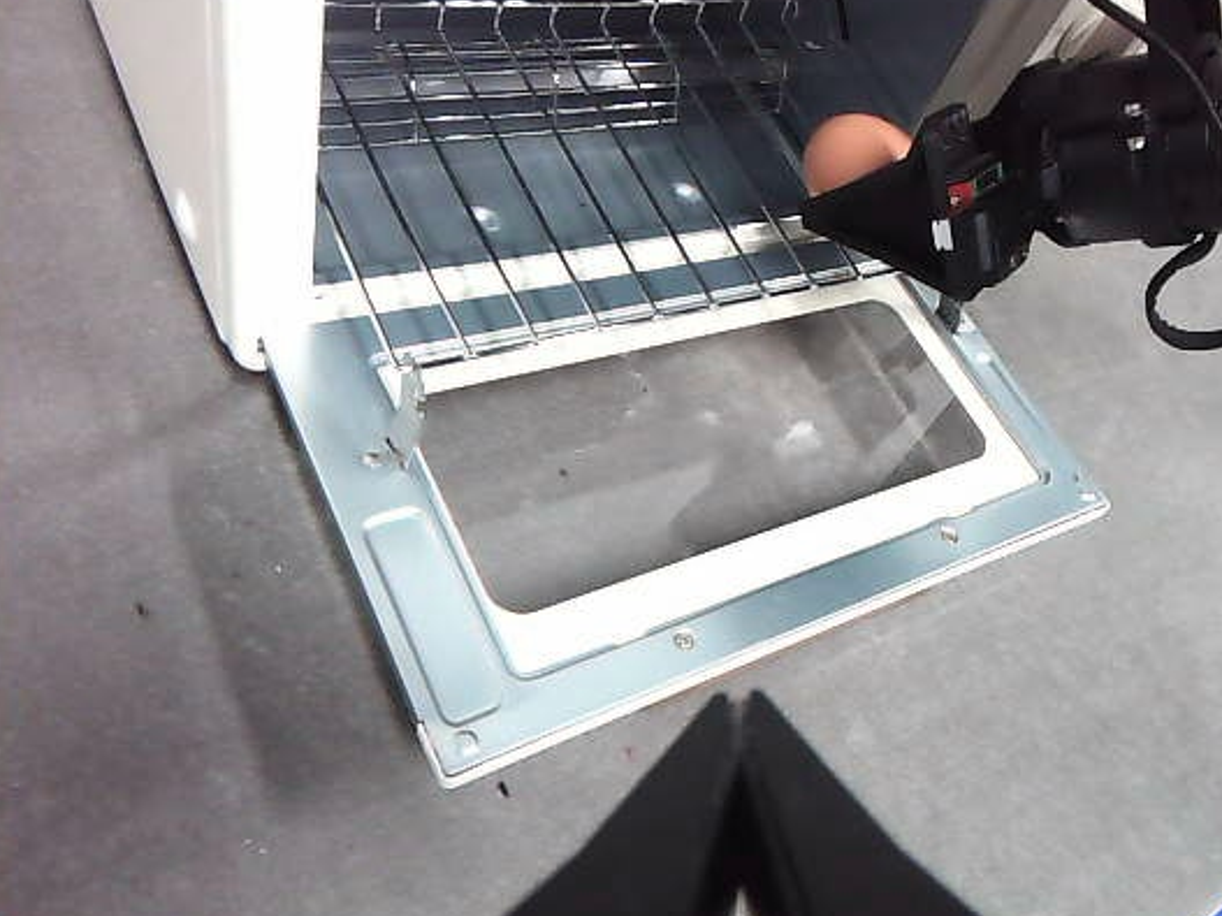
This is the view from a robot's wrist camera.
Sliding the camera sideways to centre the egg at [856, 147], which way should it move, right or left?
right
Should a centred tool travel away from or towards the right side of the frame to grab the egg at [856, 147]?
towards
